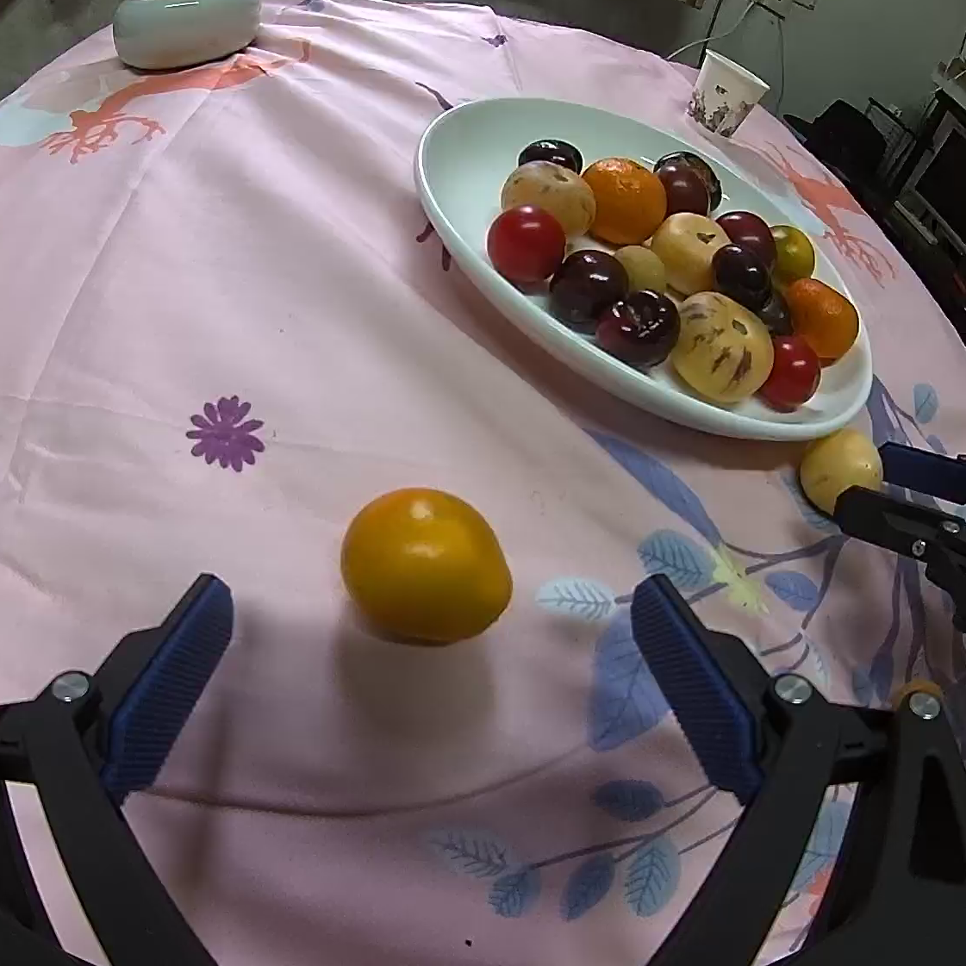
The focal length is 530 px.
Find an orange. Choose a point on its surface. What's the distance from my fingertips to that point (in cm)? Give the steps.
Where the fingertips would meet: pixel (428, 568), depth ≈ 13.1 cm
Orange: pixel (422, 562), depth ≈ 11.3 cm
Forward = object depth - fingertip depth = 11.3 - 13.1 = -1.8 cm
Right of the fingertips ≈ -0.1 cm
Down from the fingertips ≈ -0.6 cm
Total distance = √(forward² + right² + down²) = √((-1.8)² + (-0.1)² + (-0.6)²) = 1.9 cm
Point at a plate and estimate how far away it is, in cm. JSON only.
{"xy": [470, 146], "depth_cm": 24.7}
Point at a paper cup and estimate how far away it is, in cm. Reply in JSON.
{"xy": [729, 91], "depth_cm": 36.2}
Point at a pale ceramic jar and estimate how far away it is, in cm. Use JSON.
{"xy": [188, 14], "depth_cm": 29.6}
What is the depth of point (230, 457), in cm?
15.4
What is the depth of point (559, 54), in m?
0.46
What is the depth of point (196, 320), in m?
0.18
